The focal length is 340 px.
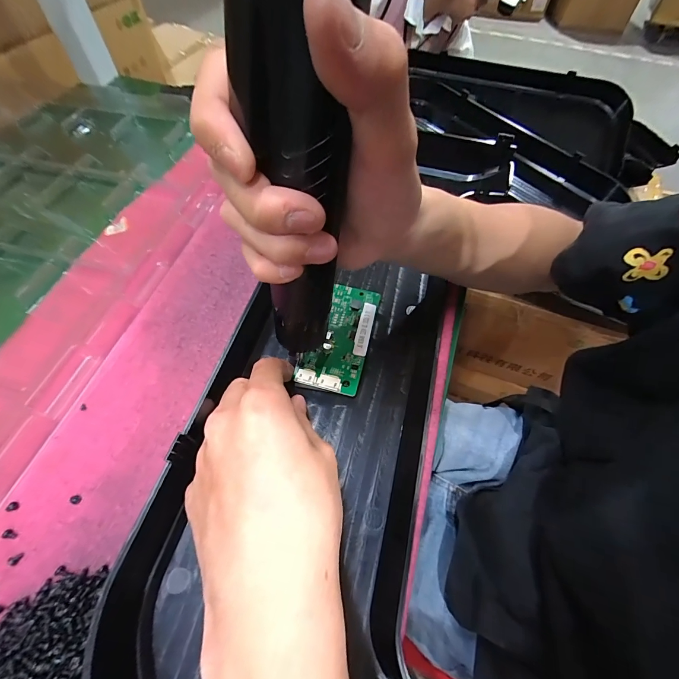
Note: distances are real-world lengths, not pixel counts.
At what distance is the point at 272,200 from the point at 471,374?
0.831 metres

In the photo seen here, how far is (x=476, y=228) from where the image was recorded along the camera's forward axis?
217mm

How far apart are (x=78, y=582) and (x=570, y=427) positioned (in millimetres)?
405

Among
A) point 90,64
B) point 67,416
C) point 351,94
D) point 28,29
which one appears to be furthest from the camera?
point 28,29

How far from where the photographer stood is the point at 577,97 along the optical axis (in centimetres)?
65.1

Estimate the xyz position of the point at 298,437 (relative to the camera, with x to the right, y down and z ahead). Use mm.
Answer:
(-19, 46, 160)

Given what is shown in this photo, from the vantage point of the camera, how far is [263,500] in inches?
5.41

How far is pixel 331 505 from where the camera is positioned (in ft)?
0.487

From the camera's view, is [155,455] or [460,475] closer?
[155,455]

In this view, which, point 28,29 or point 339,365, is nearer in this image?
point 339,365

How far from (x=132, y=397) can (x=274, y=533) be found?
6.87 inches

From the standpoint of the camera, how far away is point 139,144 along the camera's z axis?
423 millimetres

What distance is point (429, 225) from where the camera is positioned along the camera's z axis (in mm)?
186

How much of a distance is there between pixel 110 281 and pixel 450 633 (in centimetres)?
45.6

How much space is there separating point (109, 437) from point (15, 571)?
80 mm

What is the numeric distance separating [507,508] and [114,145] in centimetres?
60.4

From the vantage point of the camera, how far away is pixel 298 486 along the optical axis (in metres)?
0.144

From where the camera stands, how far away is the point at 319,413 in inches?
9.52

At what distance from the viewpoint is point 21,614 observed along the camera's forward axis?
18.1 centimetres

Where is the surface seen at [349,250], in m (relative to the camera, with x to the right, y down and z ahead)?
(0.006, -0.048, 0.182)

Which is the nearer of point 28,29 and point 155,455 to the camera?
point 155,455

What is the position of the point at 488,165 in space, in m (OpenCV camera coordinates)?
(0.160, -0.187, 0.365)

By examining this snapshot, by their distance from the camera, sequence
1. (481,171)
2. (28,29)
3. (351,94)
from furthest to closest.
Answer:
1. (28,29)
2. (481,171)
3. (351,94)
